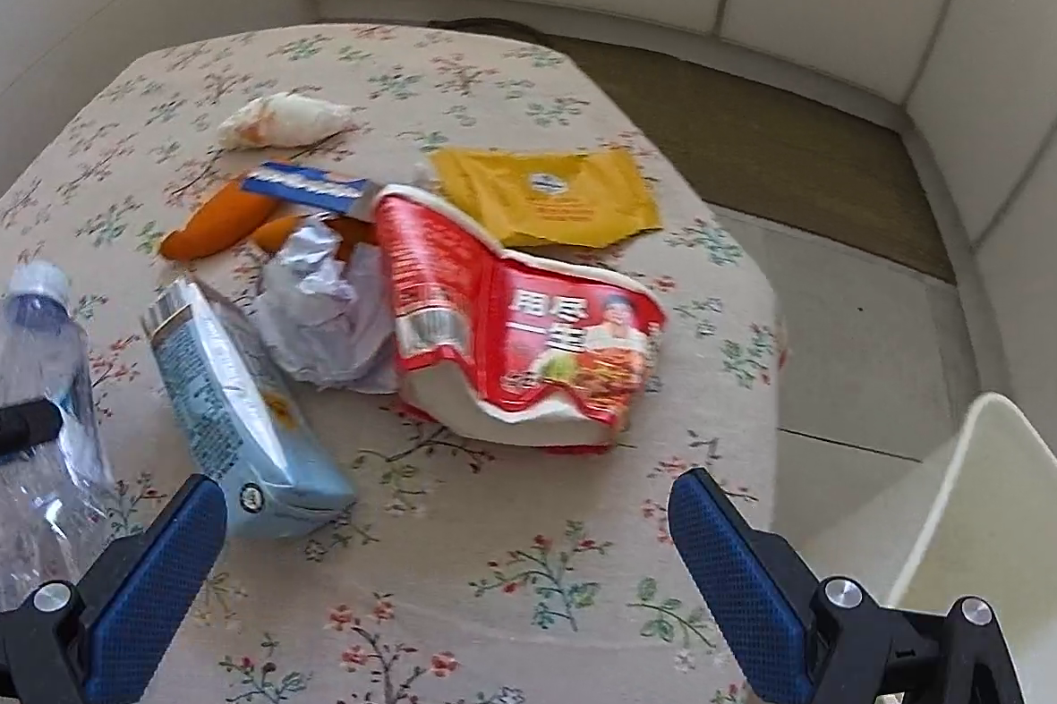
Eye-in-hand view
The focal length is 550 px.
(1) If the wrist rolled 180 degrees so the camera is upside down, would the white wrapper show up to the right or left of the yellow packet located at (549, 197)?
1) right 2) left
Solution: 1
(2) In a left-right flipped copy of this picture, which side would the white wrapper be on relative to the yellow packet located at (549, 197), right or left?
1) right 2) left
Solution: 1
